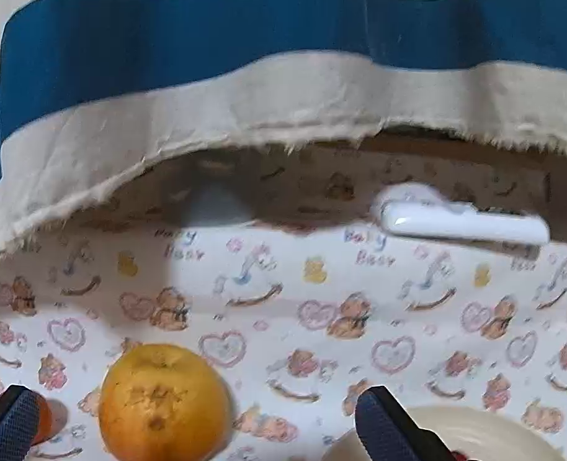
1. Estimate how far from the lens the surface at column 223, row 422 is. No need to be exact.
221 mm
2. From the camera's point of view, is the striped fabric located at column 199, row 20 or the printed cloth located at column 323, row 306 farther away?
the printed cloth
3. please estimate depth for the surface at column 522, row 239
No need to be exact.
246 mm
